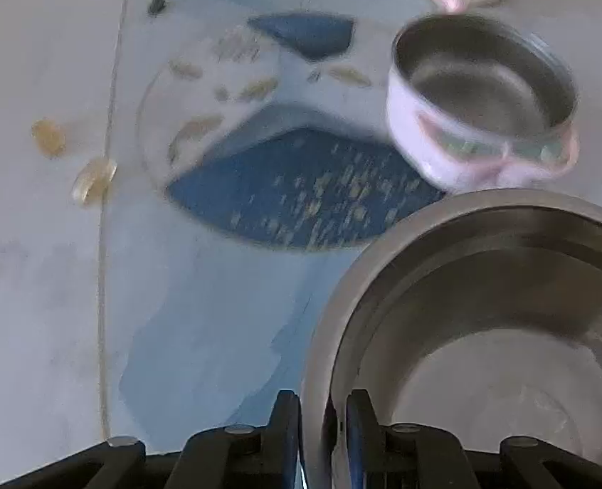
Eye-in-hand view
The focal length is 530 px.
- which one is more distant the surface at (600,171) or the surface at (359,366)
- The surface at (600,171) is the more distant one.
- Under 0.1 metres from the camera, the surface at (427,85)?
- No.
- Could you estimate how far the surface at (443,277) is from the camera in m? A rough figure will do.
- That's 0.19 metres.
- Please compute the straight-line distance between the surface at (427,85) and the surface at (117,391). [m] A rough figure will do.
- Around 0.28 metres.
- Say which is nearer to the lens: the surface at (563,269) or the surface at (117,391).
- Should be the surface at (563,269).
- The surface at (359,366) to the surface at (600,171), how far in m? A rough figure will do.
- Close to 0.31 metres.
